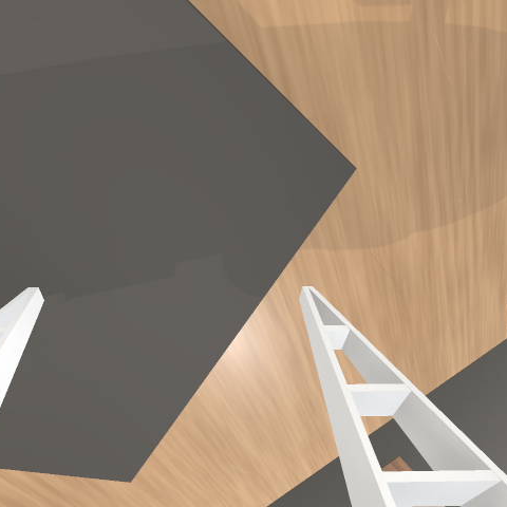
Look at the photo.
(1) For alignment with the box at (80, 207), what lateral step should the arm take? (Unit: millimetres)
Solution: Looks like 32 millimetres to the left.
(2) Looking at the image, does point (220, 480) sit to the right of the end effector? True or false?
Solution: True.
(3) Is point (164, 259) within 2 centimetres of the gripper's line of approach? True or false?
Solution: True.
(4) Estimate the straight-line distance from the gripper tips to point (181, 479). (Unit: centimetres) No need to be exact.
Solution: Close to 20 centimetres.
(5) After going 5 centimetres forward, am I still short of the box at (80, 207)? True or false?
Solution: False.
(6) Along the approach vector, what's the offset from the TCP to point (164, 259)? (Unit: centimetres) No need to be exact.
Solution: Around 3 centimetres to go.
